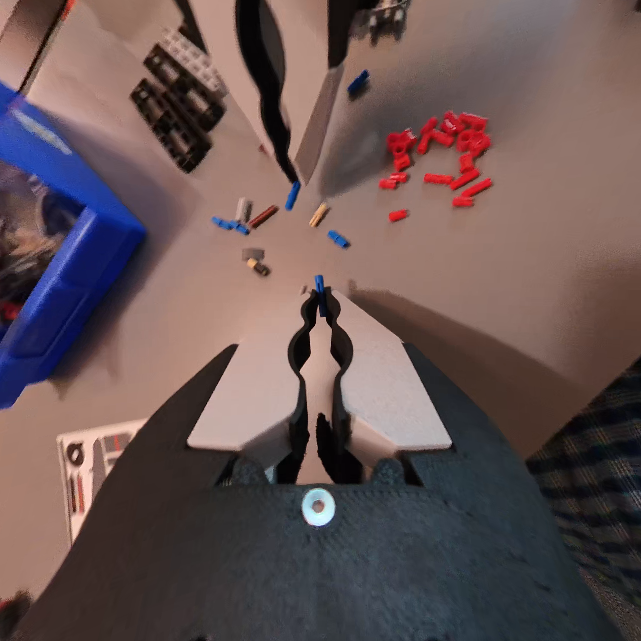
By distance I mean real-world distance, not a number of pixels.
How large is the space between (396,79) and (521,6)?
0.072 meters

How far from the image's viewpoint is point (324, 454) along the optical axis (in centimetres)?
17.2

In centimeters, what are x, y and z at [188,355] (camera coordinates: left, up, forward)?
(10.4, -2.7, 21.2)

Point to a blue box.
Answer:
(52, 242)

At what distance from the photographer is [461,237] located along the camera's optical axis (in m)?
0.156

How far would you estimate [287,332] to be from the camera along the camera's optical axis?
0.101 metres

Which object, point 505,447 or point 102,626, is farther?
point 505,447

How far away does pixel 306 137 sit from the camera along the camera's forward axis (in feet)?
0.432

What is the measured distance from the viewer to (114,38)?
26.8cm

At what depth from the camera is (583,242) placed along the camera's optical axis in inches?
5.41

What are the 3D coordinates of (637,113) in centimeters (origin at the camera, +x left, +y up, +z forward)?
(-15.8, 10.3, 13.4)

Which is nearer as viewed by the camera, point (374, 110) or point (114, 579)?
point (114, 579)

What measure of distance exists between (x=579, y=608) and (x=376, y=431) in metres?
0.040

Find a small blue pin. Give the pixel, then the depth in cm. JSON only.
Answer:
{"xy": [321, 294], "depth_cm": 13.7}

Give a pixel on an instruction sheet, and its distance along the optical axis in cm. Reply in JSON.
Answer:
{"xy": [90, 461], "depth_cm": 23.8}

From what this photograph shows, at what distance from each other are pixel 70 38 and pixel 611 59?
47.9 cm

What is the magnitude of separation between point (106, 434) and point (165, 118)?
276 millimetres

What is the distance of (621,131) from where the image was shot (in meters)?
0.135

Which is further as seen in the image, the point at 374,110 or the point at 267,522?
the point at 374,110

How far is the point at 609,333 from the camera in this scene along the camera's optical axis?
0.132m
